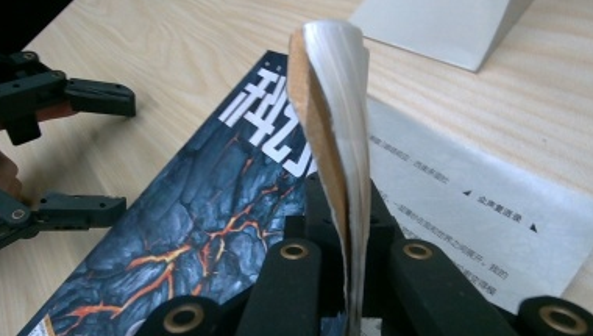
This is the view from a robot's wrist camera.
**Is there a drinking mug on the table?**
No, there is no mug in view.

**Is the spot at (420,17) nearer the camera than the spot at (206,71), or is it the reverse? Use a full sentence.**
Checking the spot at (420,17) against the spot at (206,71), the one with less depth is the spot at (420,17).

**how far is the white printed page near (481,205) from the spot at (2,150) in real life
Answer in cm. Use a full sentence.**
The white printed page near (481,205) lies at a distance from the spot at (2,150) of about 37 centimeters.

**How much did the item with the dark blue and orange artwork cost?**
Can't tell from the photo.

**If I'm looking through this camera, how far away is the white printed page near (481,205)? Answer in cm. Use a full sentence.**
In this image, the depth of the white printed page near (481,205) is roughly 13 centimeters.

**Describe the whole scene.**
A black gripper holds a thin piece of pale and brown paper upright above a light wooden table. Beneath it lie a dark blue sheet or cover with glowing orange cracks and large white characters, and a white page printed with small text. Another pair of black jaws reaches in from the left, and a pale angular object stands at the top right.

